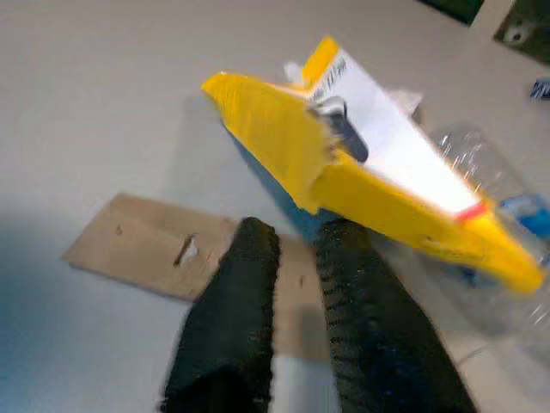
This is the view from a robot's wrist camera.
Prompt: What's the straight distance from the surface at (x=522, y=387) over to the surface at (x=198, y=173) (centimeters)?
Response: About 19.9 centimeters

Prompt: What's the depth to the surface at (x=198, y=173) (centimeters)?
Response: About 22.2 centimeters

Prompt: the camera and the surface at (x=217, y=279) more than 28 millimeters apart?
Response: Yes

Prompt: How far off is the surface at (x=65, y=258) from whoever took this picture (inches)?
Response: About 6.5 inches

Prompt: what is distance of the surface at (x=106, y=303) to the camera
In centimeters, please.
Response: About 15.3 centimeters

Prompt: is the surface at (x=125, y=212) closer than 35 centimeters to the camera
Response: Yes

